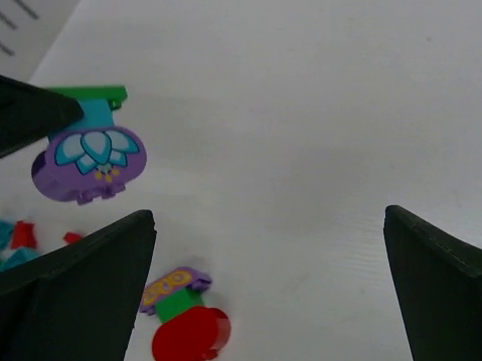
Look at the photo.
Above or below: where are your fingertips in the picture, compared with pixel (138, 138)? In the picture, the fingertips are below pixel (138, 138).
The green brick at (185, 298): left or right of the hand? That's left.
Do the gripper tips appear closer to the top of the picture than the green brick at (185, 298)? Yes.
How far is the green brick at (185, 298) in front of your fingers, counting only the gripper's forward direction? Around 53 mm to go.
